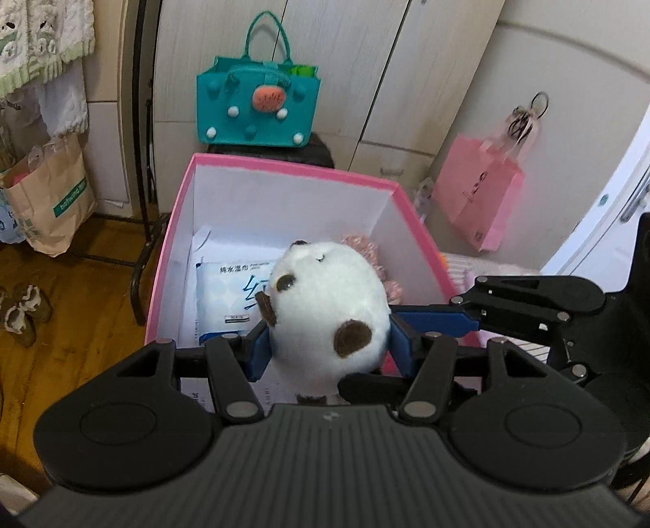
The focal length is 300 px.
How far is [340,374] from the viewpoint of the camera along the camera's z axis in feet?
0.391

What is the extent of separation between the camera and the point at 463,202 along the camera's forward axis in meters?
0.884

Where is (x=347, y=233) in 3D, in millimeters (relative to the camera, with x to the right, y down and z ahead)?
(21, -20, 335)

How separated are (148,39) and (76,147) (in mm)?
431

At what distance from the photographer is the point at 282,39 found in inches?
27.58

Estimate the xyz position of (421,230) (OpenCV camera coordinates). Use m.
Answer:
(0.083, -0.018, 0.264)

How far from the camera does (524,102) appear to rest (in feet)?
2.333

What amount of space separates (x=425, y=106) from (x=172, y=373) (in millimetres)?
1118

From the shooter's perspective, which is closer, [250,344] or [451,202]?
[250,344]

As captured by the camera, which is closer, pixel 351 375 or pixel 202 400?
pixel 351 375

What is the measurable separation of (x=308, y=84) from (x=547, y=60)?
0.729 metres

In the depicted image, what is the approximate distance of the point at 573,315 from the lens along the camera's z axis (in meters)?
0.118

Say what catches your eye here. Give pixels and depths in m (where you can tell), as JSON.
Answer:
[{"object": "brown paper bag", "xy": [49, 203]}, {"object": "white plush toy", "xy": [329, 301], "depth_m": 0.122}, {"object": "teal felt bag", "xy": [258, 110], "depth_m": 0.654}, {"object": "pink box", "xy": [284, 167], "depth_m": 0.266}, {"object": "pink paper bag", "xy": [479, 199], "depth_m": 0.813}]

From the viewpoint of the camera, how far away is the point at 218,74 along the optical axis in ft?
1.880

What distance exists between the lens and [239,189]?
0.273 meters

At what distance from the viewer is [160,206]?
1.013 metres

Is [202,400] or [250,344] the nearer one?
[250,344]

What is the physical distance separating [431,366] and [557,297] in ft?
0.366
